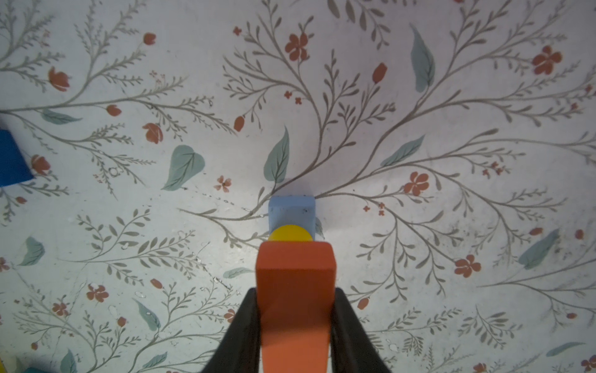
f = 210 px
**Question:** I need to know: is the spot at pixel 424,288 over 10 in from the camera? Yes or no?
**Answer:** no

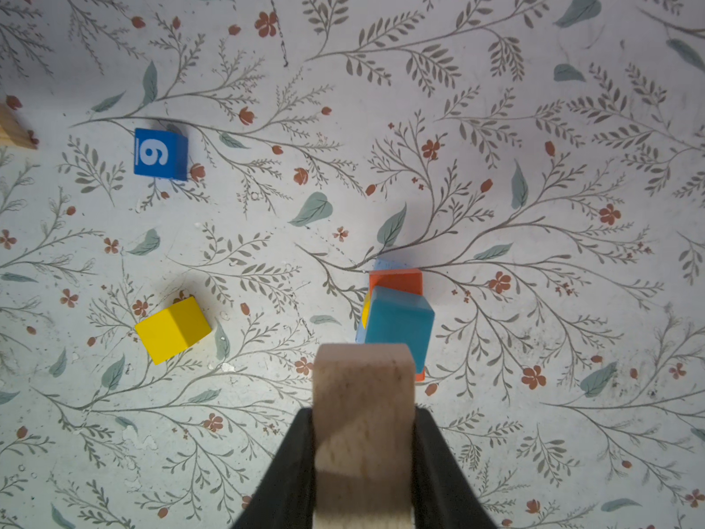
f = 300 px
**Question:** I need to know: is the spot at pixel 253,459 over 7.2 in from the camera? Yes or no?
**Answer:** yes

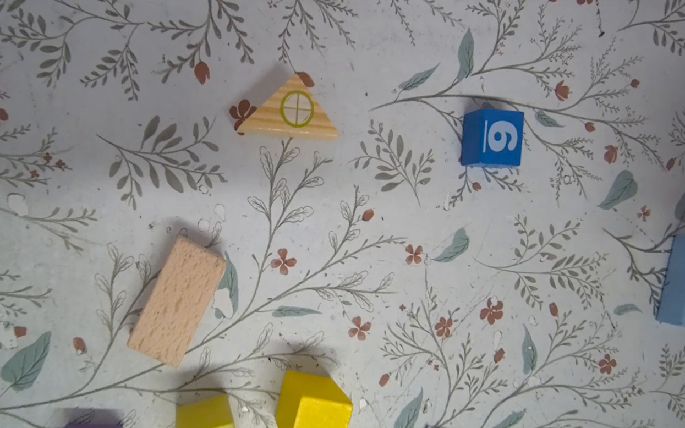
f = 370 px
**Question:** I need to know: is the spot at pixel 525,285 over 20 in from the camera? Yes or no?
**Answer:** no

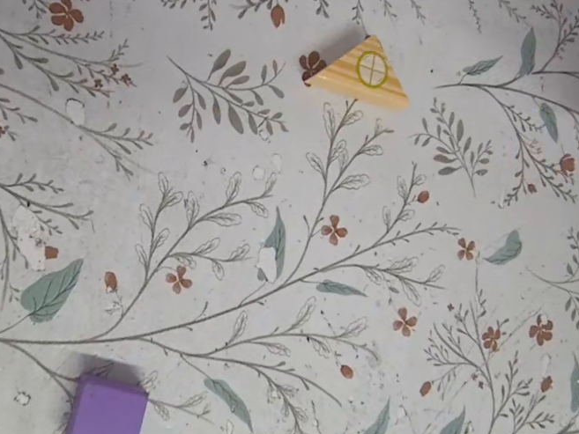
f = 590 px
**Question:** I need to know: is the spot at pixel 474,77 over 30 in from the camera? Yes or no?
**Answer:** no

